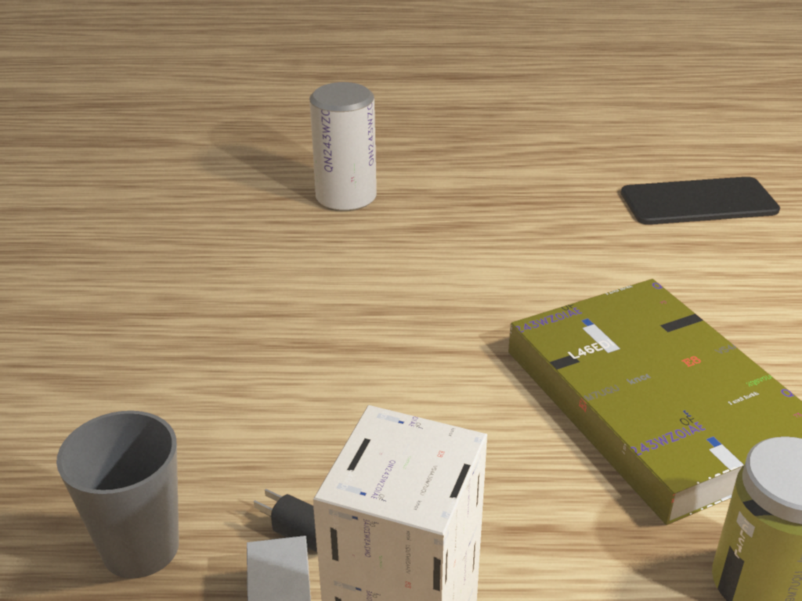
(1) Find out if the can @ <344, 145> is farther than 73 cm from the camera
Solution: yes
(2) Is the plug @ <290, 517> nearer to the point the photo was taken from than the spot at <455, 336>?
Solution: yes
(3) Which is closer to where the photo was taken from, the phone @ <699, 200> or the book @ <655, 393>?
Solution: the book
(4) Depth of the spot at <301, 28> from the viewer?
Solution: 149.5 cm
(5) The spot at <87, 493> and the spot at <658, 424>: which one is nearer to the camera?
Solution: the spot at <87, 493>
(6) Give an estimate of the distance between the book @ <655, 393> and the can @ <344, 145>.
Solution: 41.8 cm
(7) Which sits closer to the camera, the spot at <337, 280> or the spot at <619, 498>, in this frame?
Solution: the spot at <619, 498>
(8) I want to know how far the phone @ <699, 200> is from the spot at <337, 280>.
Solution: 40.2 cm
